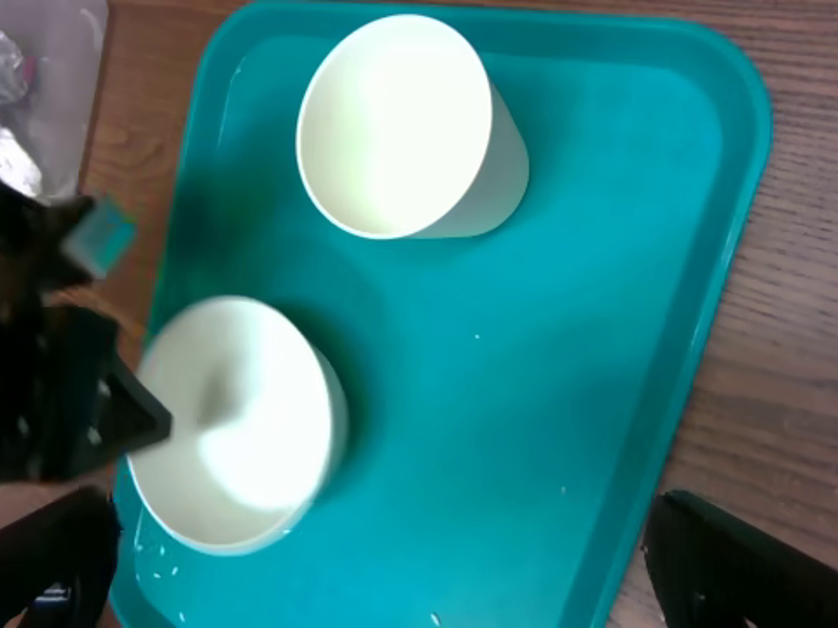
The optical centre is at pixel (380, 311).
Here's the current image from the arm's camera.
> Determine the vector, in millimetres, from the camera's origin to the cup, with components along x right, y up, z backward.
[6, 63, -196]
